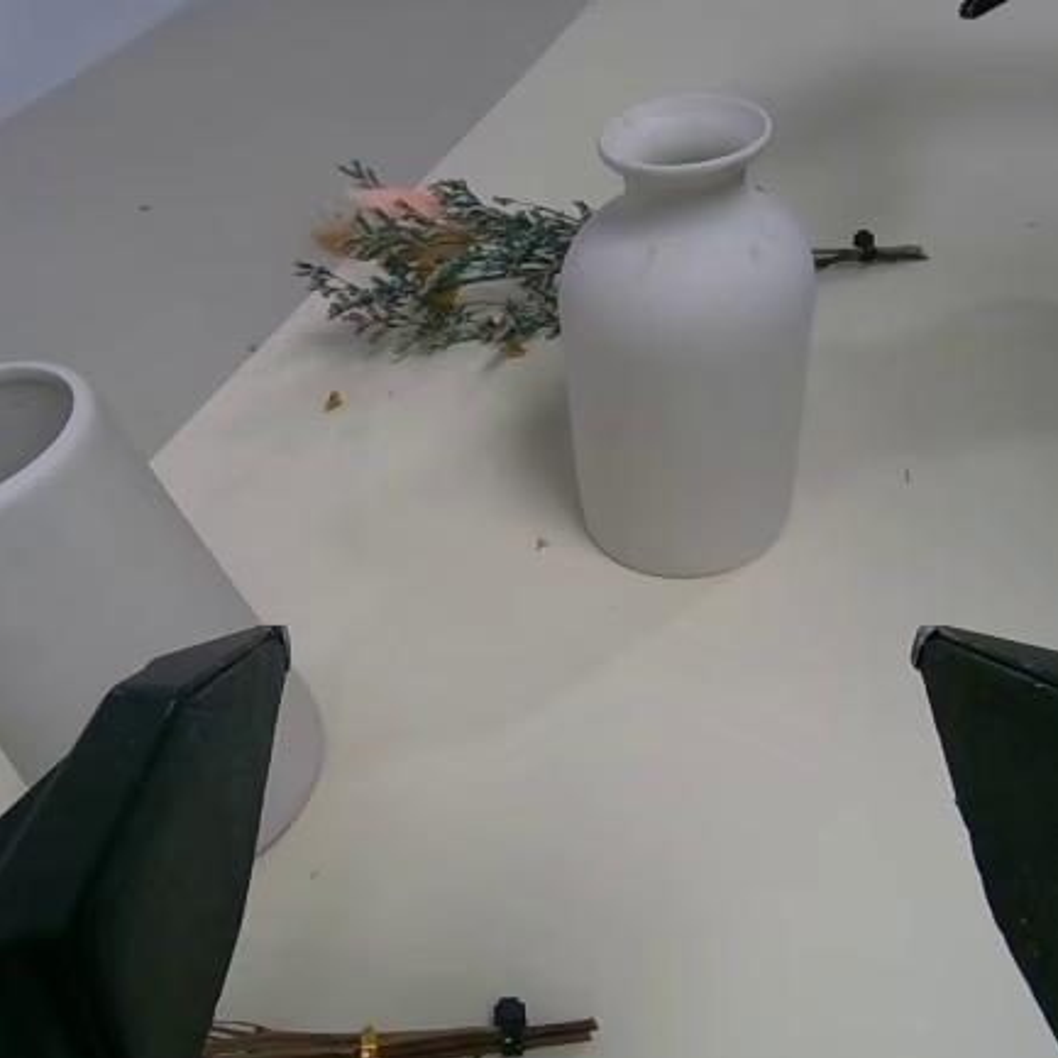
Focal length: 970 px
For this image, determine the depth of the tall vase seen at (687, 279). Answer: 25.0 cm
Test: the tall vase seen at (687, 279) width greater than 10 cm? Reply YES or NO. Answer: NO
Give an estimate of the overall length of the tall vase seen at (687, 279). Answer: 14.1 cm
